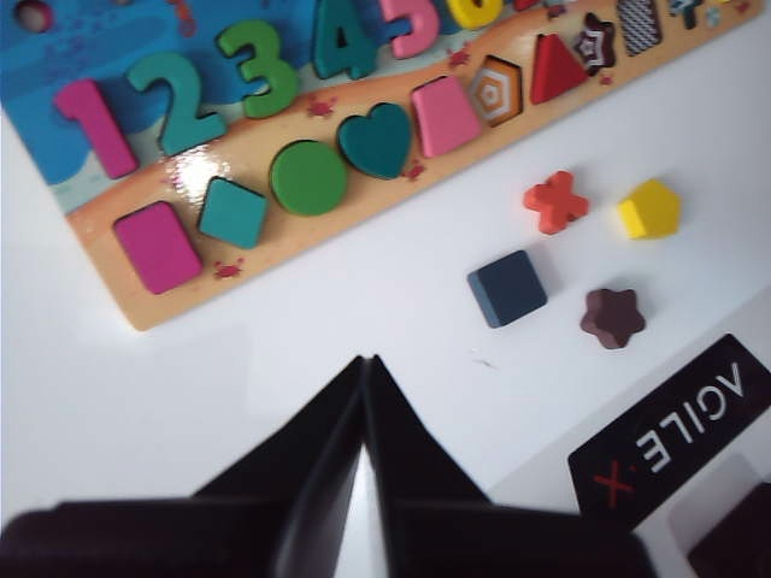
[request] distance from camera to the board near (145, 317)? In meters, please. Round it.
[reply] Around 0.23 meters
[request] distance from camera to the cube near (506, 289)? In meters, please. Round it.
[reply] Around 0.28 meters
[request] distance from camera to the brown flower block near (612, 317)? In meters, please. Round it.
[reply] Around 0.30 meters
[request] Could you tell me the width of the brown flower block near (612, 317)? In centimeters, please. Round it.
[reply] Around 3 centimeters
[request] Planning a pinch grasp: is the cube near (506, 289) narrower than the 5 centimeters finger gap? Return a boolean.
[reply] True
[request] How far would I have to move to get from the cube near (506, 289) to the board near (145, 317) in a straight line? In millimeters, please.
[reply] Around 171 millimeters
